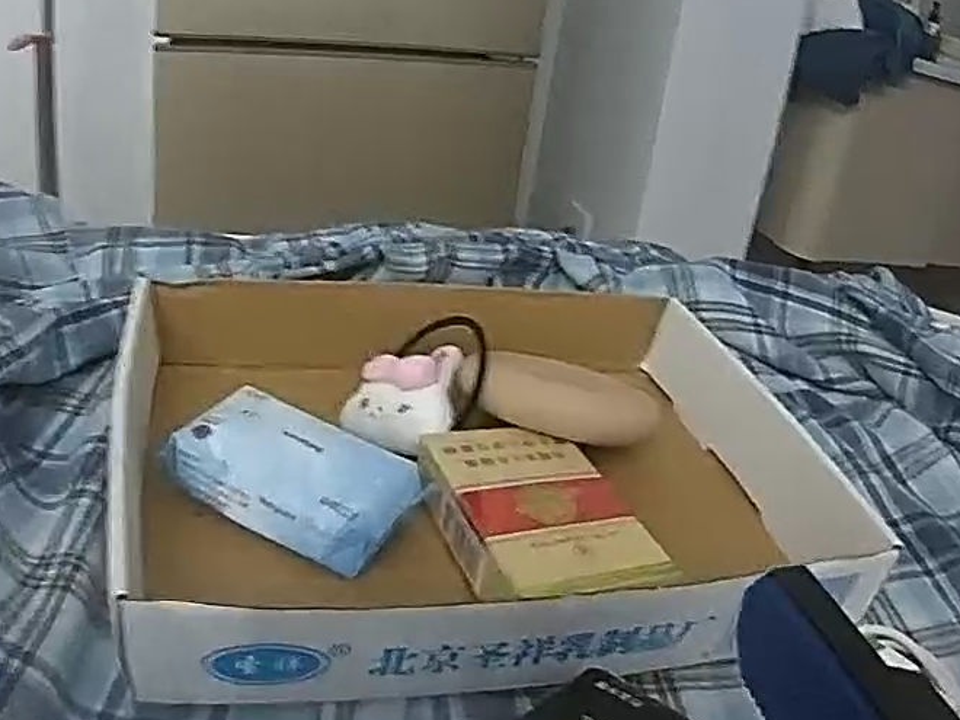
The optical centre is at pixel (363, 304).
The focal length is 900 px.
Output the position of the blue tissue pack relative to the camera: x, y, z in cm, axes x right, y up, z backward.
[-3.2, -4.8, -28.0]

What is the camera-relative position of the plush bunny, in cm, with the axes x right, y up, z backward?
[1.0, -3.3, -32.2]

